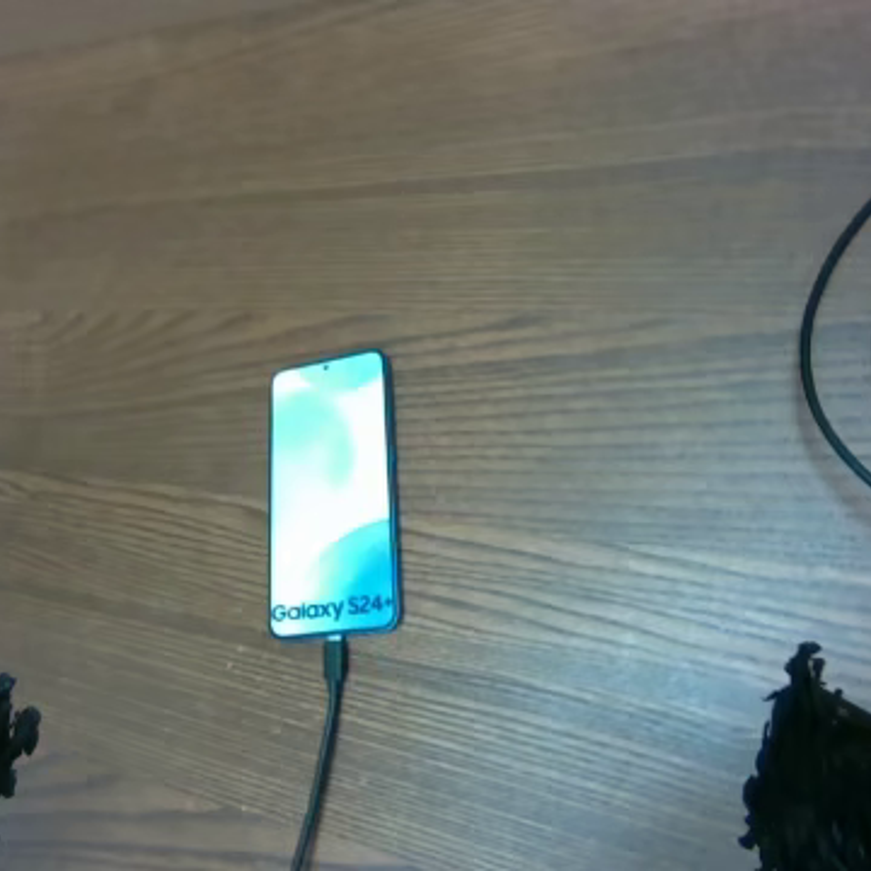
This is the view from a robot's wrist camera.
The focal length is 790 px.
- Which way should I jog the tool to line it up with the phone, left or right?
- left
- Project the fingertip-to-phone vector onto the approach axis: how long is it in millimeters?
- 284 mm
